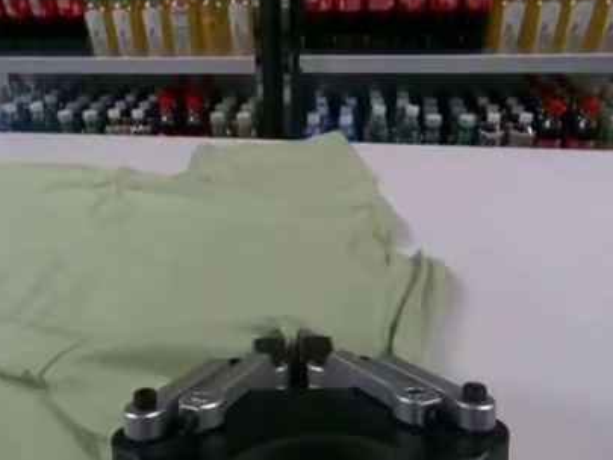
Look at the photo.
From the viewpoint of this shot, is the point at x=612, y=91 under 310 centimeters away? yes
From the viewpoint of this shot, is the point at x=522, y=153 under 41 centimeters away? no
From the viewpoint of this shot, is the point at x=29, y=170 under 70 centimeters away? yes
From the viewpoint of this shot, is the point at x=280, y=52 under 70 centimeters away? no
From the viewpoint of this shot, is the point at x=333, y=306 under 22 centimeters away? no
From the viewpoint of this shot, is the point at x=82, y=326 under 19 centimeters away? no
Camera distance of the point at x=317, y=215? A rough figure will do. The distance between the lens and the point at x=317, y=215 is 42 centimeters.
